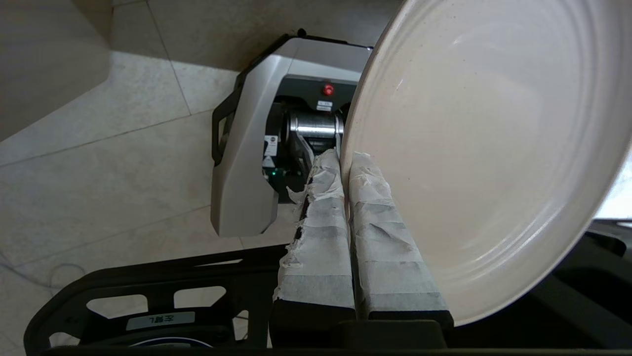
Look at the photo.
Query: how far is pixel (x=277, y=57) from pixel (x=185, y=230) in real life
(a) 34.2 centimeters
(b) 73.9 centimeters
Result: b
Query: For this image, determine the depth of pixel (x=277, y=57).
(a) 238.9 centimeters
(b) 137.5 centimeters
(c) 79.2 centimeters
(d) 45.6 centimeters
Result: c
Query: Is pixel (x=29, y=155) farther from the camera than pixel (x=185, y=230)?
(a) Yes
(b) No
Result: b
